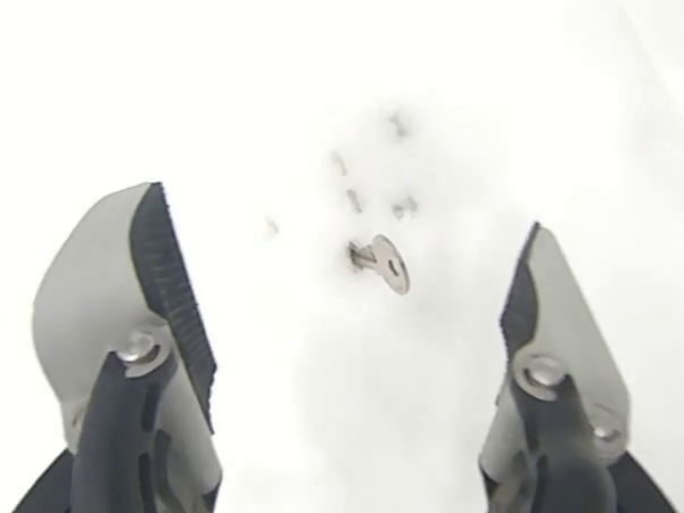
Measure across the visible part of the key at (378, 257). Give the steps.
True span ~ 2.4 cm
Edge pixels: (350, 241), (408, 275)
Apparent span = sqrt((408 - 350)**2 + (275 - 241)**2) = 67 px
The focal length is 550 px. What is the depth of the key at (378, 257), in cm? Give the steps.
Distance = focal length * true span / apparent span = 550 * 2.4 / 67 = 19.7 cm
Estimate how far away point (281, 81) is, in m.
0.20
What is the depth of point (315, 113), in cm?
19.6
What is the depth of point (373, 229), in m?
0.19
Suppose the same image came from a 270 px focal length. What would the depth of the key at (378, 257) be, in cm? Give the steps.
Distance = focal length * true span / apparent span = 270 * 2.4 / 67 = 9.7 cm
